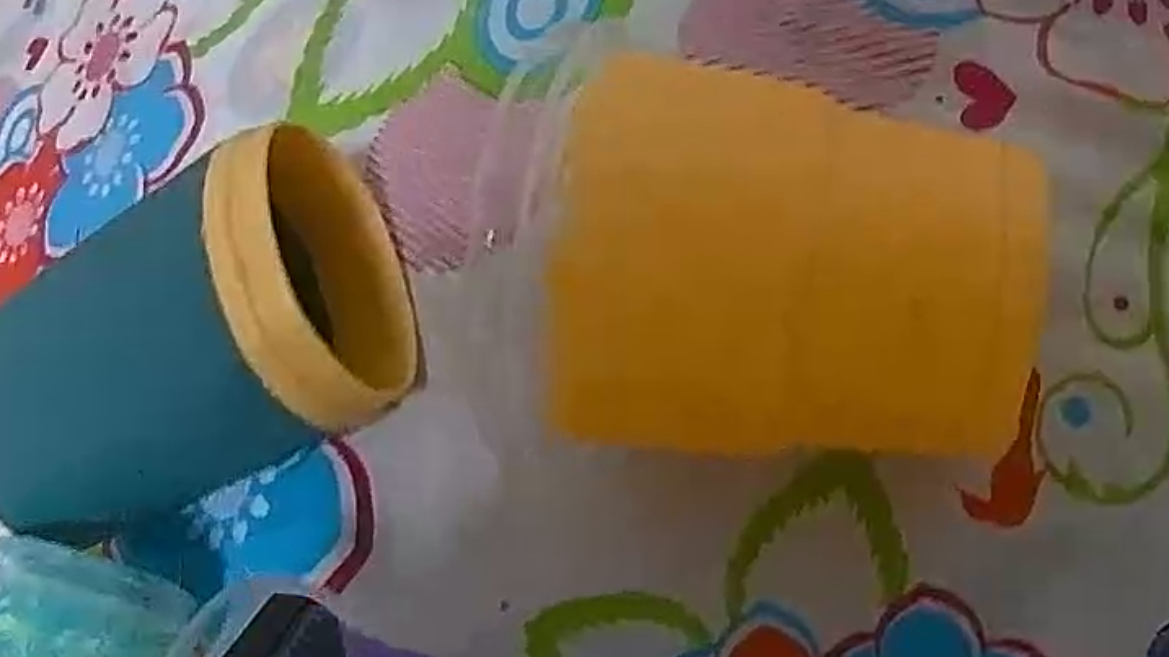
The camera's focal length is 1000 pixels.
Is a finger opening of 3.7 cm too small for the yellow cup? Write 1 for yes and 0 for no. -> 1
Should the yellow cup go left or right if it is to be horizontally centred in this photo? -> left
